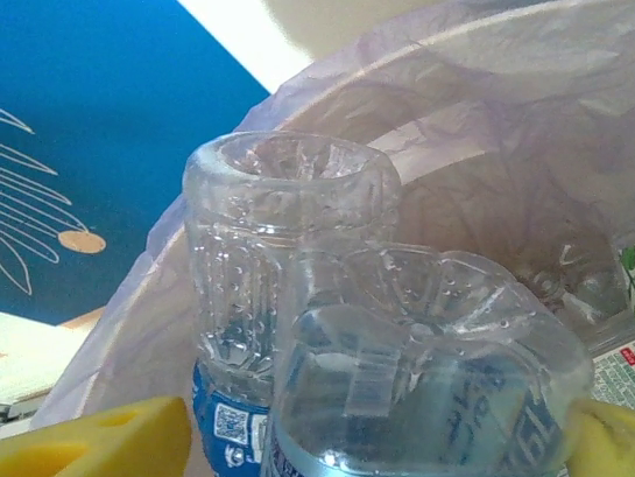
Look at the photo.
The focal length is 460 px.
The sideways and vertical offset from the gripper's axis to the bin at pixel (521, 102) is 4.6 centimeters to the right and 5.1 centimeters up.
Distance from the fingertips to the blue label at pixel (231, 425): 6.7 centimeters.
The remaining forward travel before the fingers are even with the bin at pixel (521, 102) is 8.5 centimeters.
